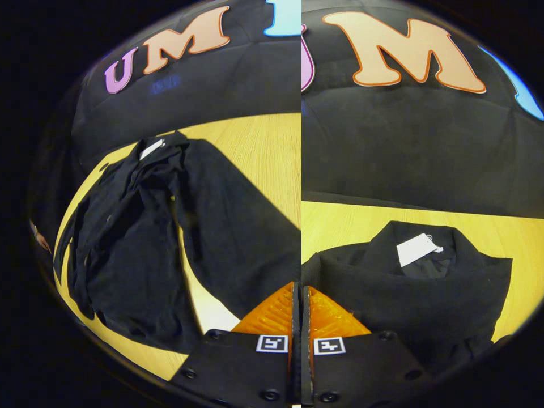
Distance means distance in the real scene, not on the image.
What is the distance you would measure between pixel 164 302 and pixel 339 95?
0.584m

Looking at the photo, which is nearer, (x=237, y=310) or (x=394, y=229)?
(x=237, y=310)

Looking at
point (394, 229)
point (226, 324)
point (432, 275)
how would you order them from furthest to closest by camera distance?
1. point (394, 229)
2. point (432, 275)
3. point (226, 324)

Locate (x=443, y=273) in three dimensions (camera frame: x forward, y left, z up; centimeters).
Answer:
(17.6, -26.5, -11.8)

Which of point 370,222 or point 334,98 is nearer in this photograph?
point 370,222

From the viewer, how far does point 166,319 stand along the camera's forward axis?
0.132m

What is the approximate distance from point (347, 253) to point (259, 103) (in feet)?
1.660

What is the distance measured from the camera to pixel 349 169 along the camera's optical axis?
0.487 meters

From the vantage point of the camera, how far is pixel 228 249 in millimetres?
176

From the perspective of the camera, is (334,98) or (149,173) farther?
(334,98)

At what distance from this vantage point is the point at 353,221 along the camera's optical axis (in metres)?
0.345

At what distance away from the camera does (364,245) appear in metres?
0.287

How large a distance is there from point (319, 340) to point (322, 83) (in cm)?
55.9

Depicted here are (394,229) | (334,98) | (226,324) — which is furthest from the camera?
(334,98)

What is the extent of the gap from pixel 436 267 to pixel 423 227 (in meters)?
0.106

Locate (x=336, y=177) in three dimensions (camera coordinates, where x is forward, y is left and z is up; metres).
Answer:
(0.514, -0.184, 0.090)

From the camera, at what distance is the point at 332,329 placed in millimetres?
64

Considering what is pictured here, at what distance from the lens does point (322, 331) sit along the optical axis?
63 millimetres

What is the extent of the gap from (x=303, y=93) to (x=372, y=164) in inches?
11.68

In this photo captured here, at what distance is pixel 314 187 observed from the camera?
559 mm

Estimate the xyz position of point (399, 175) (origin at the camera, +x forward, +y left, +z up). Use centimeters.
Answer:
(42.7, -34.6, 9.9)

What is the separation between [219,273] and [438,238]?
1.195 feet

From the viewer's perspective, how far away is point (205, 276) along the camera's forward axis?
164 mm
